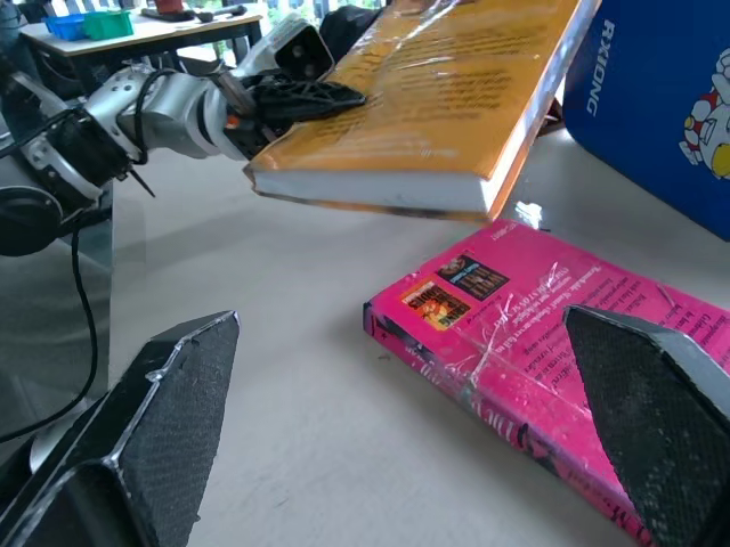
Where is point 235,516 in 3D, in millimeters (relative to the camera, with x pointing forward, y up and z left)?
(209, -115, 58)

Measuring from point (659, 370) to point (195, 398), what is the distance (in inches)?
2.97

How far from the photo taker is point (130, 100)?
34.2 centimetres

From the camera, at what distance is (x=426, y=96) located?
0.751 ft

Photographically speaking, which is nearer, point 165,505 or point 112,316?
point 165,505

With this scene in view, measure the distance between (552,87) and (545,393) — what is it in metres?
0.14

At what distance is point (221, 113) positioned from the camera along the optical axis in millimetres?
314

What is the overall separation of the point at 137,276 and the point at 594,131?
449 millimetres

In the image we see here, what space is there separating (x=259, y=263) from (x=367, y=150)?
18.1cm

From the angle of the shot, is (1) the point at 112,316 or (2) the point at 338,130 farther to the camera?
(1) the point at 112,316

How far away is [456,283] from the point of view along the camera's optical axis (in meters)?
0.28

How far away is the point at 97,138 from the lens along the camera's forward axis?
341mm

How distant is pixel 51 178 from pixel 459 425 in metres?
0.34

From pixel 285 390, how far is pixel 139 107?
9.21 inches

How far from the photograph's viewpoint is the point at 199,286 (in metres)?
0.36

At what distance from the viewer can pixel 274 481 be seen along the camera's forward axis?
0.724ft

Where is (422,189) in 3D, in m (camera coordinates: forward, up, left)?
(0.192, 0.035, -0.027)

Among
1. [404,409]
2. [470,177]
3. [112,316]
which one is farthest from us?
[112,316]

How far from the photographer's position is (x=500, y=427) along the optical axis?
0.22 m

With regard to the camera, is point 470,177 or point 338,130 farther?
point 338,130

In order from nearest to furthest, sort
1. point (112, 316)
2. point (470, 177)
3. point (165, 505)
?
point (165, 505)
point (470, 177)
point (112, 316)

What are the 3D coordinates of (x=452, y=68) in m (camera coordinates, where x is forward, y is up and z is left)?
(0.234, 0.106, -0.048)

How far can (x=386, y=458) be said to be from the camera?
0.22m
